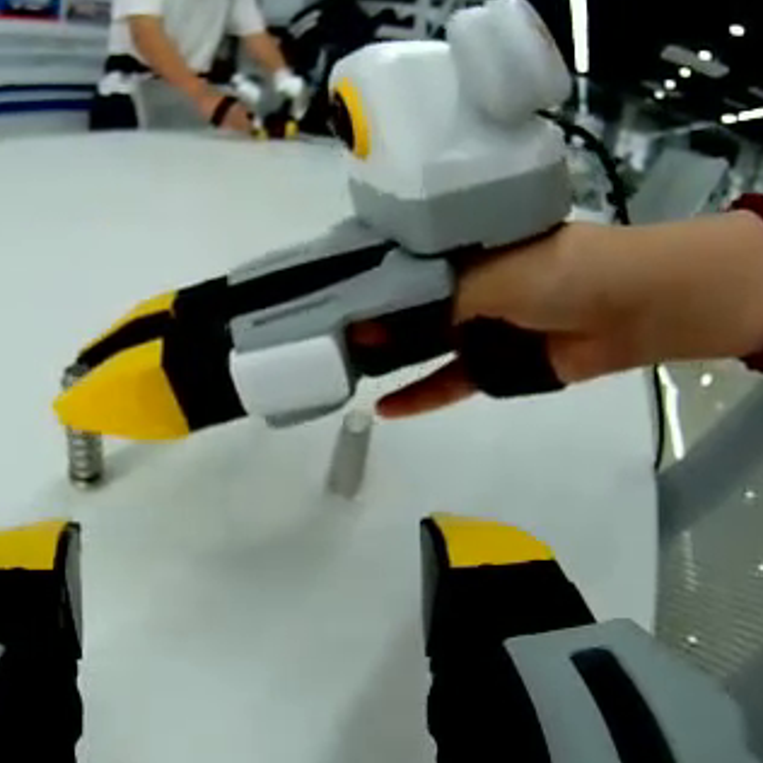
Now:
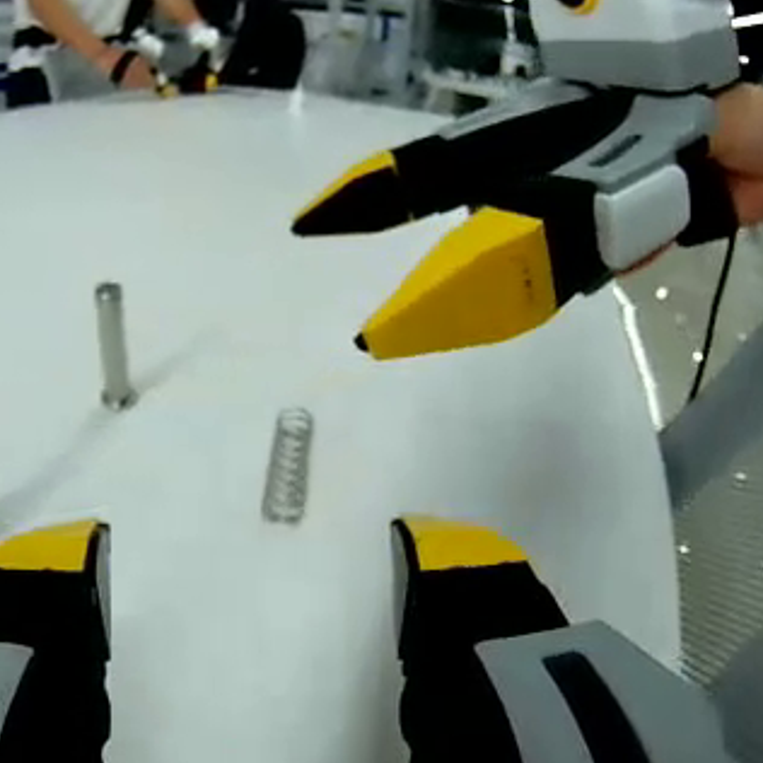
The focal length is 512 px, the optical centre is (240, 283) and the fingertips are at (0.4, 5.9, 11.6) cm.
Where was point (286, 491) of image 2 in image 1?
[348, 472]
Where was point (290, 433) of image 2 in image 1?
[352, 430]
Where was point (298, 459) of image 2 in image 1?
[359, 450]
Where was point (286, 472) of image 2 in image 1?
[348, 457]
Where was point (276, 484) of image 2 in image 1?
[339, 465]
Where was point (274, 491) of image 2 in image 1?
[337, 471]
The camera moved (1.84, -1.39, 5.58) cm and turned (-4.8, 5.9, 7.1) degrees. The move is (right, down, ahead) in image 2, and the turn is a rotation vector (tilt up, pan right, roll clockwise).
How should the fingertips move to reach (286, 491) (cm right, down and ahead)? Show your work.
In image 1: (348, 472)
Lens distortion: small
With the camera's turn undone = (348, 472) rotated by (4.8, -5.9, -7.1) degrees = (311, 411)
Shift in y = 411 − 491 = -80 px
Pixels from centre = 411 − 283 = 128 px
Depth = (focal length × move down − pixels from centre × move ahead) ÷ shift = (512 × (-1.39) − 128 × 5.58) ÷ (-80) = (-711.68 − 714.24) ÷ (-80) = -1425.92 ÷ (-80) = 17.8 cm
Right of the camera ≈ 1.7 cm
Down from the camera ≈ 7.7 cm
From the fingertips = (right, down, depth) − fingertips = (1.7, 7.7, 17.8) − (0.4, 5.9, 11.6) = (1.3, 1.8, 6.2) cm
Would the fingertips close on that exact spot? no
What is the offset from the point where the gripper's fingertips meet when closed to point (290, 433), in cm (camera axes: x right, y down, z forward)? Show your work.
In image 1: (352, 430)
Lens distortion: small
With the camera's turn undone = (352, 430) rotated by (4.8, -5.9, -7.1) degrees = (310, 371)
Shift in y = 371 − 433 = -62 px
Pixels from centre = 371 − 283 = 88 px
Depth = (focal length × move down − pixels from centre × move ahead) ÷ shift = (512 × (-1.39) − 88 × 5.58) ÷ (-62) = (-711.68 − 491.04) ÷ (-62) = -1202.72 ÷ (-62) = 19.4 cm
Right of the camera ≈ 2.0 cm
Down from the camera ≈ 5.9 cm
From the fingertips = (right, down, depth) − fingertips = (2.0, 5.9, 19.4) − (0.4, 5.9, 11.6) = (1.6, 0.0, 7.8) cm
Would the fingertips close on that exact spot? no
